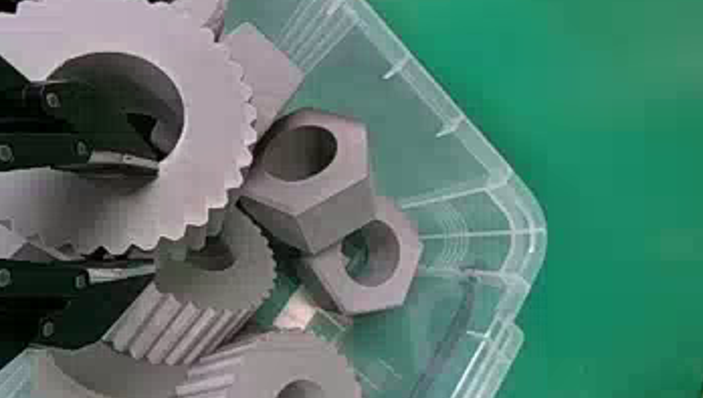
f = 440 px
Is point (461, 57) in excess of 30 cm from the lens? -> Yes.
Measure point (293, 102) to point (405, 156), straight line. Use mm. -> Around 95 mm, point to point.
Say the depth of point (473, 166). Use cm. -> 28.0 cm or so.
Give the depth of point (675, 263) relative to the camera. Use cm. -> It's roughly 58.2 cm from the lens.
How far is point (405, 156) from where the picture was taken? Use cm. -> I'd estimate 31.3 cm.
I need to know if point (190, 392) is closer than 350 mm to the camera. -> Yes.
